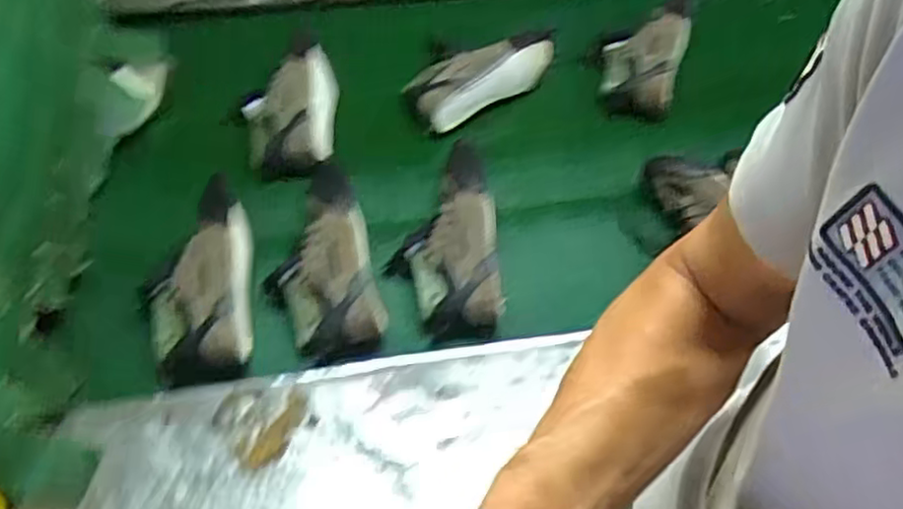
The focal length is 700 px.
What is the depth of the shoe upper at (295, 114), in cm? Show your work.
Edge pixels: (304, 33), (303, 175)
Real size across the line of sight ≈ 23.0 cm
Apparent size = √((304 − 303)² + (175 − 33)²) = 142 px
Distance = focal length × real size ÷ apparent size = 700 × 23.0 ÷ 142 = 113.4 cm
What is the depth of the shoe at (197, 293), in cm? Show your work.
Edge pixels: (215, 173), (215, 381)
Real size across the line of sight ≈ 27.5 cm
Apparent size = 381 − 173 = 208 px
Distance = focal length × real size ÷ apparent size = 700 × 27.5 ÷ 208 = 92.5 cm
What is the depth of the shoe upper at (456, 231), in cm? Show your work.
Edge pixels: (458, 140), (479, 338)
Real size across the line of sight ≈ 28.9 cm
Apparent size = √((479 − 458)² + (338 − 140)²) = 199 px
Distance = focal length × real size ÷ apparent size = 700 × 28.9 ÷ 199 = 101.7 cm
